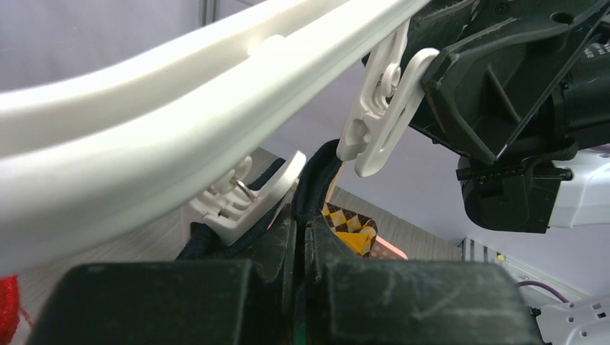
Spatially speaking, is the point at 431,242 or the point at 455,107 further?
the point at 431,242

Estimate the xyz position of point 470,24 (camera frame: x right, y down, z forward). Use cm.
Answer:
(8.1, -7.3, 15.0)

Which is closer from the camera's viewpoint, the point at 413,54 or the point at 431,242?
the point at 413,54

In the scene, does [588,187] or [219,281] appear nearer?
[219,281]

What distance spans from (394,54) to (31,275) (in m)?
0.55

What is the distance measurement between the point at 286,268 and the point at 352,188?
67.8 centimetres

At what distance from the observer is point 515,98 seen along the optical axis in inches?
5.71

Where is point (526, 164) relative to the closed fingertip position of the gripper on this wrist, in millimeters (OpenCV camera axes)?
(170, -25, 83)

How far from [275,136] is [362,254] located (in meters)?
0.41

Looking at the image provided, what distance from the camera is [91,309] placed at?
31 millimetres

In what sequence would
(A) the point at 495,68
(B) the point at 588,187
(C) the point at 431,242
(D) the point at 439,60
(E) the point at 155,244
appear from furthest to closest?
(C) the point at 431,242
(E) the point at 155,244
(B) the point at 588,187
(A) the point at 495,68
(D) the point at 439,60

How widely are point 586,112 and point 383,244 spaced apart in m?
0.35

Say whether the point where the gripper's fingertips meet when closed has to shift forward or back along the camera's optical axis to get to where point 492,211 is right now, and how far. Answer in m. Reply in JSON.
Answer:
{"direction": "forward", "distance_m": 0.106}

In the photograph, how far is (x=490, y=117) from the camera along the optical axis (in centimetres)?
14.5

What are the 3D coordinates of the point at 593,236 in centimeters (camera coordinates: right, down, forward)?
(55.3, 11.9, 58.9)

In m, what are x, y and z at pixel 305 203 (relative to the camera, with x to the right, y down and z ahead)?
(0.000, 0.012, 0.126)

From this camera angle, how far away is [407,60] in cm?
12.3

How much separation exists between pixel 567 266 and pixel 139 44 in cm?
96.4

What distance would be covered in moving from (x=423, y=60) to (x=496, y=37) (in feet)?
0.11

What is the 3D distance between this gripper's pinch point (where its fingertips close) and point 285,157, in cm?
63.5

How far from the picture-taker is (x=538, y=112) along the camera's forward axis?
22.2 cm

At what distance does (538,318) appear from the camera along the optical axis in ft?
1.25

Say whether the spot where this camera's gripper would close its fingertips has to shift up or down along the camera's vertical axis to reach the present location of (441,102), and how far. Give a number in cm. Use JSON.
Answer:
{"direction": "up", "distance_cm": 4.3}

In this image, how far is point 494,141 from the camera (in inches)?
5.73

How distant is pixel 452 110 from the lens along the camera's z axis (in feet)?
0.36

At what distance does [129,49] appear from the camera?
0.57m

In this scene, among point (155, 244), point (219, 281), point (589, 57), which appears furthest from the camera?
point (155, 244)
